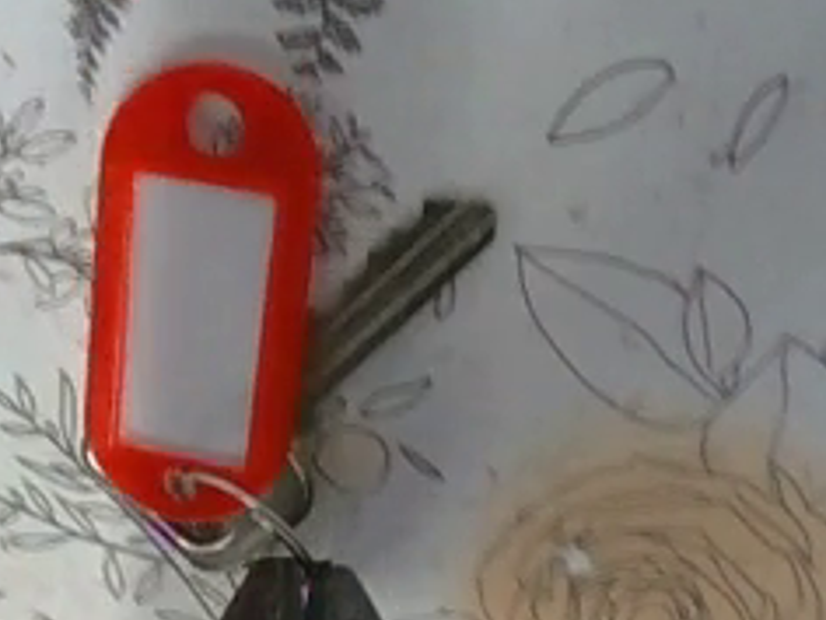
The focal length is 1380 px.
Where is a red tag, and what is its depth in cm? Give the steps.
Pixel: (211, 173)
Edge pixels: (190, 521), (217, 63)
Apparent size = √((217 − 190)² + (521 − 63)²) = 459 px
True size ≈ 4.8 cm
Depth = focal length × true size / apparent size = 1380 × 4.8 / 459 = 14.4 cm
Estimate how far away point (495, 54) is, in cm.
12.6
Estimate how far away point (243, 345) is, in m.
0.139
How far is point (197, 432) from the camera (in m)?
0.144
